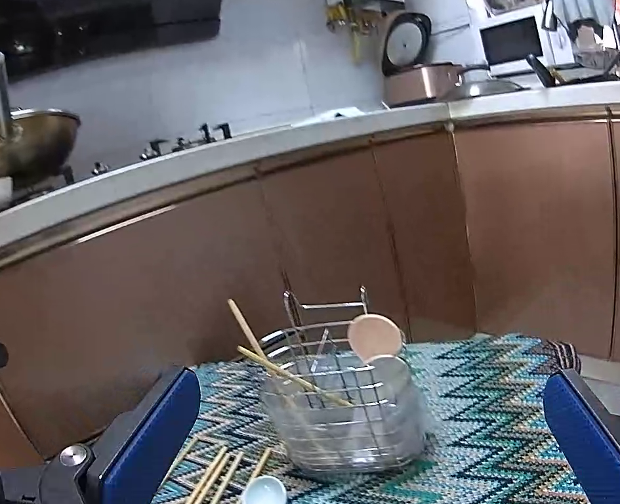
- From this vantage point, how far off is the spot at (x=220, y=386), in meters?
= 0.567
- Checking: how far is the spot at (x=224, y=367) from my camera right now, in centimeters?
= 62.1
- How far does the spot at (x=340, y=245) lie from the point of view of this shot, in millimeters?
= 843
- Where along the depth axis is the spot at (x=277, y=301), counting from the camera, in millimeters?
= 766
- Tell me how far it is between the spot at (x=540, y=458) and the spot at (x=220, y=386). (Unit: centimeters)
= 43.9
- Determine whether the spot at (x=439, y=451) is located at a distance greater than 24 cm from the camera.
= yep
